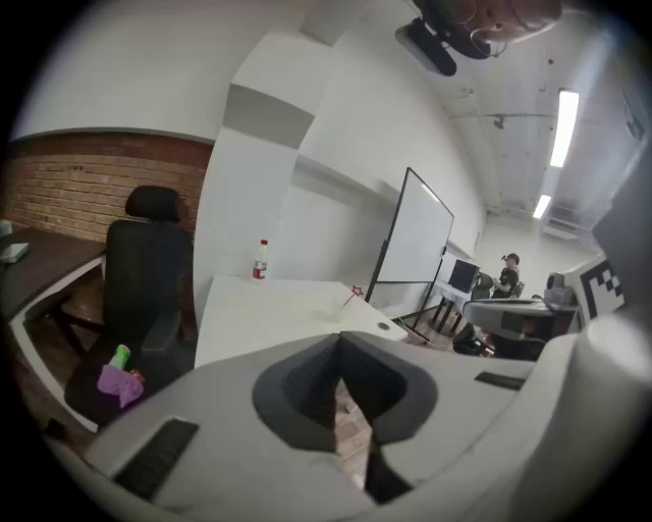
Question: At which pixel can you see a bottle, and how far away, in cm? It may not be in the frame, in which case answer 'none'.
Answer: column 260, row 262, 68.7cm

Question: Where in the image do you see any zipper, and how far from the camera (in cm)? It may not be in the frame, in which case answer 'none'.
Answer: none

